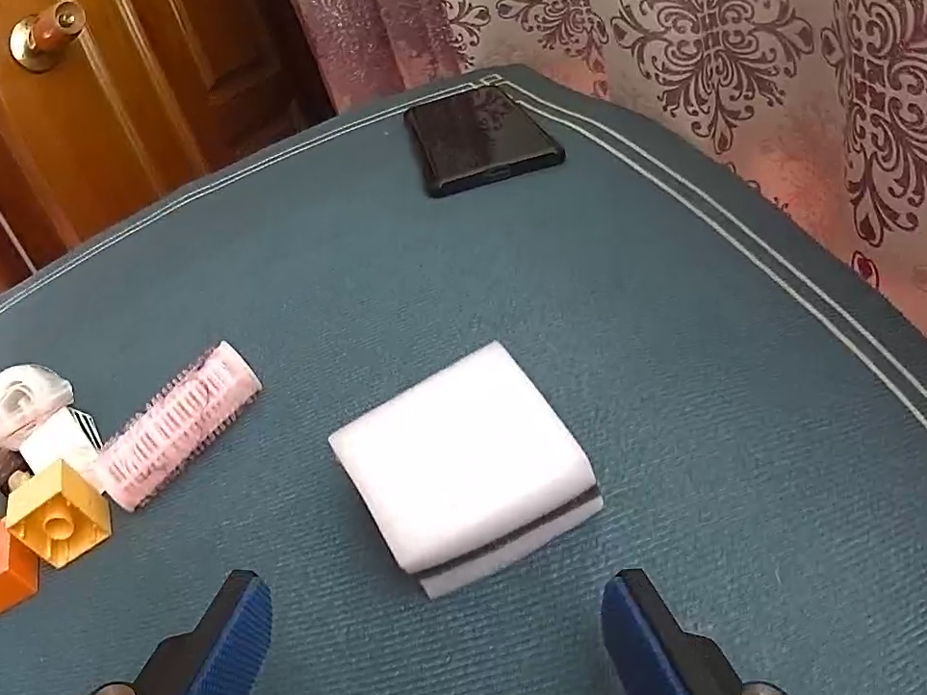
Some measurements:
1. If the white sponge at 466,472 were nudged slightly leftward in the image, would it get farther sideways from the orange brick at 0,572?
no
2. Which of the orange brick at 0,572 or the white sponge could be slid left, as the camera sees it, without getting any closer to the other?
the orange brick
